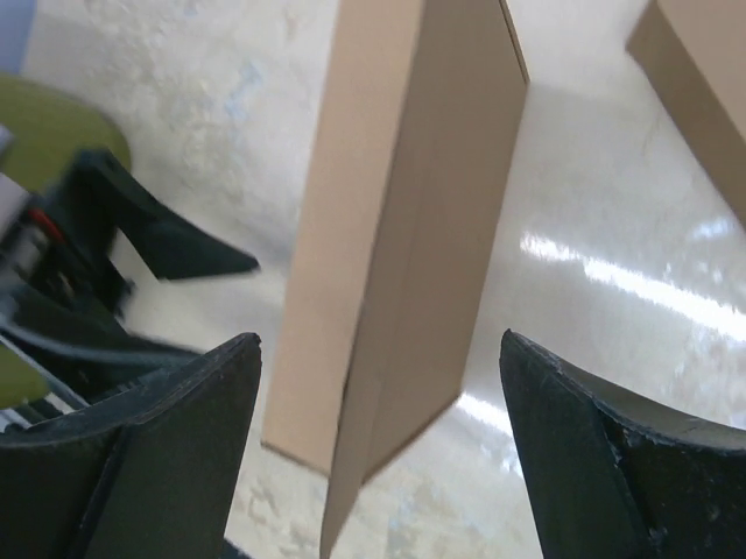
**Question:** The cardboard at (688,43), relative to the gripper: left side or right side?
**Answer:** right

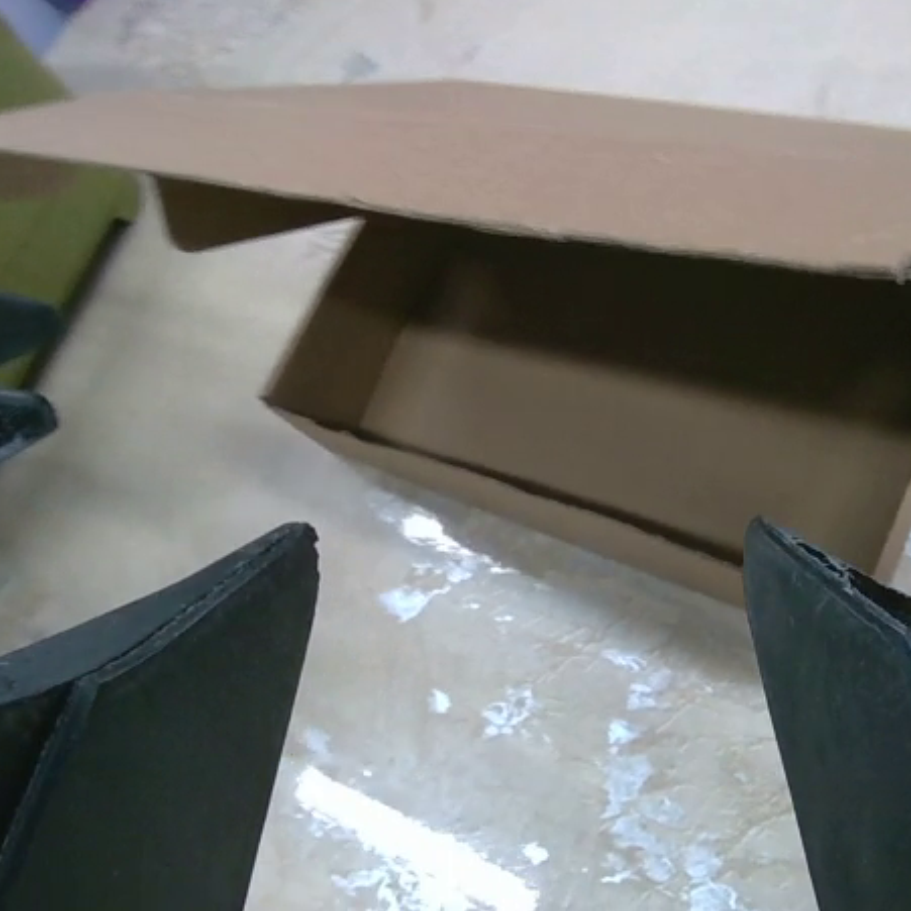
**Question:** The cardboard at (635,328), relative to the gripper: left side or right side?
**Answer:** right

